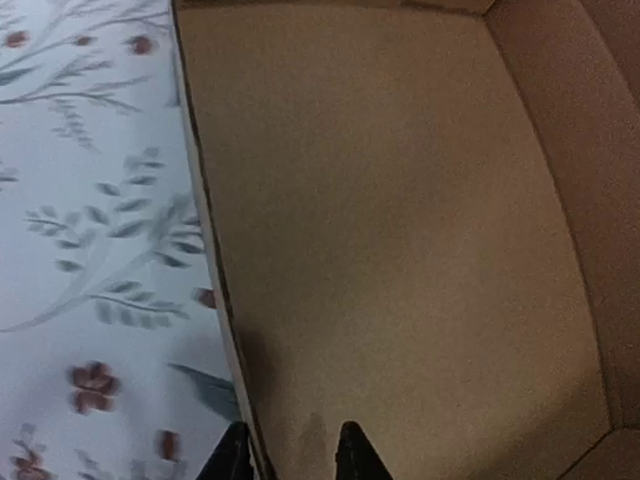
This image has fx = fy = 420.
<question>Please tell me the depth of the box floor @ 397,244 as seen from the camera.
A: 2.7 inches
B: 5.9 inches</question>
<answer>B</answer>
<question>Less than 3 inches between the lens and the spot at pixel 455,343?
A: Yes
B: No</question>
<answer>B</answer>
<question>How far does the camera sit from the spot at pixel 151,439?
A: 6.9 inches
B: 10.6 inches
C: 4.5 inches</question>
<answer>C</answer>
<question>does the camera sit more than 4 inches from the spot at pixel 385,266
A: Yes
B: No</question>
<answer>A</answer>
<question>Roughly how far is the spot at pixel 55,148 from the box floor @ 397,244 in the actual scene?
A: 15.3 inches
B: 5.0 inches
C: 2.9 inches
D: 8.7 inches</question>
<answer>B</answer>
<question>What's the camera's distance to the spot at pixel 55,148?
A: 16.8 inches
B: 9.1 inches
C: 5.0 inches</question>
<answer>C</answer>
